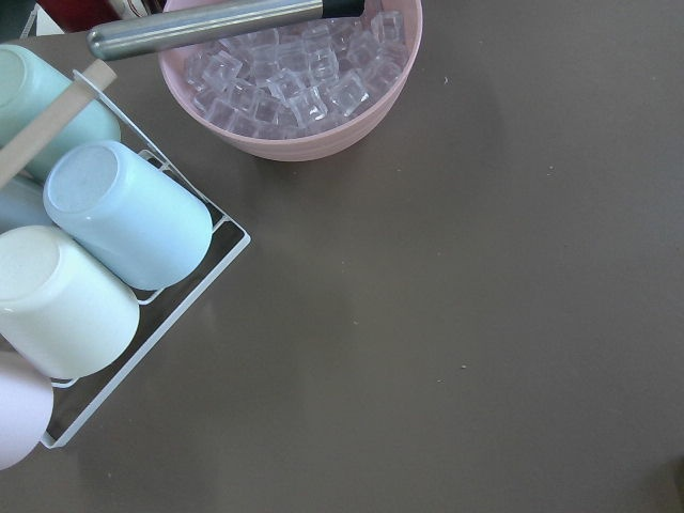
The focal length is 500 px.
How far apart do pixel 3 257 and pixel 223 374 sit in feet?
0.607

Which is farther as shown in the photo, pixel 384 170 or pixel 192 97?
pixel 384 170

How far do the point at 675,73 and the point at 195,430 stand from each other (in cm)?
51.0

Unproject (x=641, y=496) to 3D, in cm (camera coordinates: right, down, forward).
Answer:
(21.5, 17.1, 35.4)

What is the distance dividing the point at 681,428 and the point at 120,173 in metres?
0.419

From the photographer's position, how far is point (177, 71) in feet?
1.253

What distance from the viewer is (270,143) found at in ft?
1.138

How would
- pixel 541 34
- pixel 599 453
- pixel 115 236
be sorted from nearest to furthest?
1. pixel 115 236
2. pixel 599 453
3. pixel 541 34

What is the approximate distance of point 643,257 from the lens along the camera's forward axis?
1.302 ft

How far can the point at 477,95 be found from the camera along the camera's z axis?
446 millimetres

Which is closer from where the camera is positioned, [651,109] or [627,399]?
[627,399]

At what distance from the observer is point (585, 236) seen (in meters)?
0.405

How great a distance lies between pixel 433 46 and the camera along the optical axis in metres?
0.464

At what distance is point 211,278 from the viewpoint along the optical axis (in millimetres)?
421

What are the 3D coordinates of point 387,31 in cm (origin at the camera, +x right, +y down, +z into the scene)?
(3.6, -17.8, 38.9)

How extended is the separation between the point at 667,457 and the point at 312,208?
1.087ft

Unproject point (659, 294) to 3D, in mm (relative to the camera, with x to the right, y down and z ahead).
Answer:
(249, 28, 388)

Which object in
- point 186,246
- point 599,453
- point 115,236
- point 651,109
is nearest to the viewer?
point 115,236

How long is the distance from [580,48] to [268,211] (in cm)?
31.9

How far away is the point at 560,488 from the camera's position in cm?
36.0

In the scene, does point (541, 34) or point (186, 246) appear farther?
point (541, 34)

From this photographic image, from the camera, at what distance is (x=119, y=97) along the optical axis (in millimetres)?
480

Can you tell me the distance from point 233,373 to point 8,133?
22.9cm
